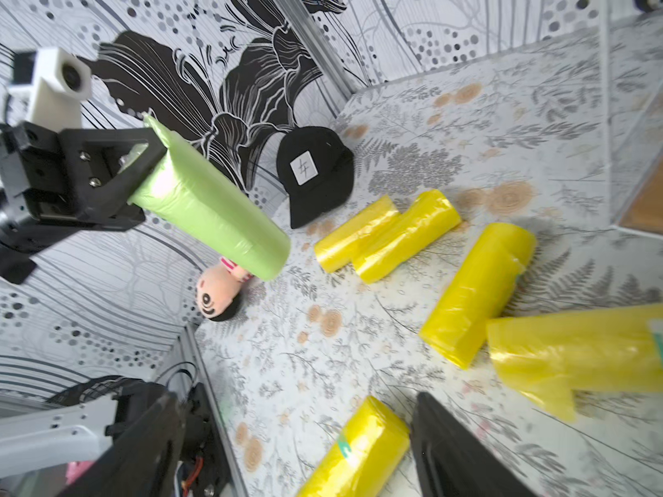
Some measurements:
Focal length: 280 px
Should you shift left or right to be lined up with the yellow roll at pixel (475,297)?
right
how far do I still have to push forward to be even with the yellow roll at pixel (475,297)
148 mm
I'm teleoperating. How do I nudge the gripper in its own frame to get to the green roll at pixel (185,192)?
91 mm to the left; 26 mm up; 155 mm forward
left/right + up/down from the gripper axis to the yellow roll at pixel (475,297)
162 mm to the right; 63 mm down
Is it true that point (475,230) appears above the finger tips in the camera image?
yes
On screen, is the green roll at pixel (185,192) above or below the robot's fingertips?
above
